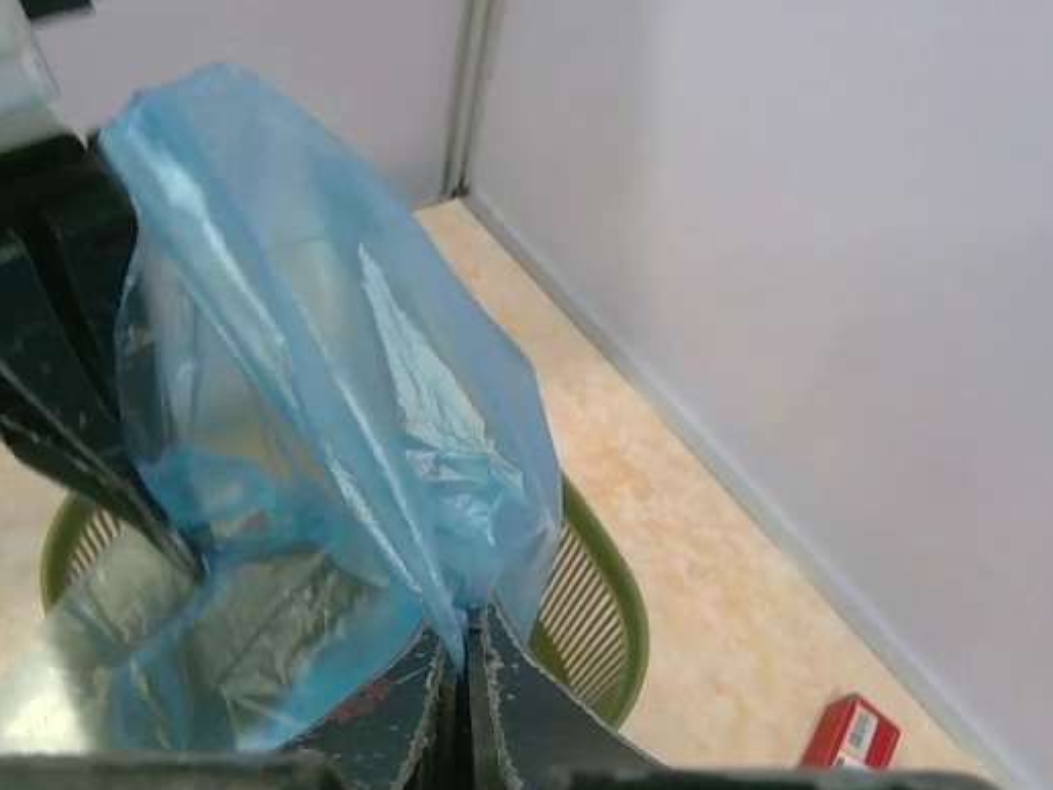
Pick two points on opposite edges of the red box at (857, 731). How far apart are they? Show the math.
Real size ~ 6.7 cm
Edges: (814, 730), (899, 733)
Apparent size = sqrt((899 - 814)**2 + (733 - 730)**2) = 85 px
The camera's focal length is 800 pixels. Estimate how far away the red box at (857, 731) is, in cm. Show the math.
Depth = focal length * real size / apparent size = 800 * 6.7 / 85 = 63.1 cm
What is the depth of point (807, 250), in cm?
68.1
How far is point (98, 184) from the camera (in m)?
0.21
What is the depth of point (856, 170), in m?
0.62
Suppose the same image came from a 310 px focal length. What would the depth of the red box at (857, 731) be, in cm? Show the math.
Depth = focal length * real size / apparent size = 310 * 6.7 / 85 = 24.4 cm
